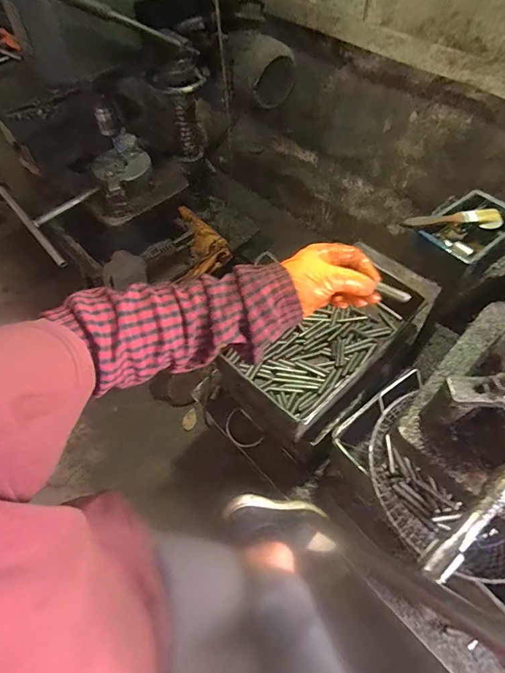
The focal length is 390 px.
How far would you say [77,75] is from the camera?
83.3 cm

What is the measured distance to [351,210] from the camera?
1764 mm

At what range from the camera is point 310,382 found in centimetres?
90.8

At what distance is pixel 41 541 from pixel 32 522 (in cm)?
1.7

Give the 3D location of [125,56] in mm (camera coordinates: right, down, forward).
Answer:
(-291, -644, 850)

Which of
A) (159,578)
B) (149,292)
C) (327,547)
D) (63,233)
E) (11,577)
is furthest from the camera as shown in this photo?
(63,233)

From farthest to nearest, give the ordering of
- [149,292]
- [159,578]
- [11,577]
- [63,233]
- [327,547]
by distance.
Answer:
[63,233], [327,547], [159,578], [149,292], [11,577]

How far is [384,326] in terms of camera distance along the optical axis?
101.2cm

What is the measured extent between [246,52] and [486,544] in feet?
4.09

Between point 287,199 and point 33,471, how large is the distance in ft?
6.39

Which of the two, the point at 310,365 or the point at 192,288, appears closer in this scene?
the point at 192,288

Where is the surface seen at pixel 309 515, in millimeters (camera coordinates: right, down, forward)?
(122, 381, 871)

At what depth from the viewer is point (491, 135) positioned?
3.821ft

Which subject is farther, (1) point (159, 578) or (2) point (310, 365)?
(2) point (310, 365)

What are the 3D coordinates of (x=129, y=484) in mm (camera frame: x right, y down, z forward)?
(-448, 530, 1451)

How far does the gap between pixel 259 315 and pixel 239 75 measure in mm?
935

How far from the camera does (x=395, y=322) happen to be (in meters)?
1.02

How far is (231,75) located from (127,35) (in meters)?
0.34

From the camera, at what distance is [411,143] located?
1365mm

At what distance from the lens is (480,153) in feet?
4.00

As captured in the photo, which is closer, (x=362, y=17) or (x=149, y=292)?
(x=149, y=292)

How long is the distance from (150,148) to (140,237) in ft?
0.88

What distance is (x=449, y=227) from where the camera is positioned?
2.180 feet
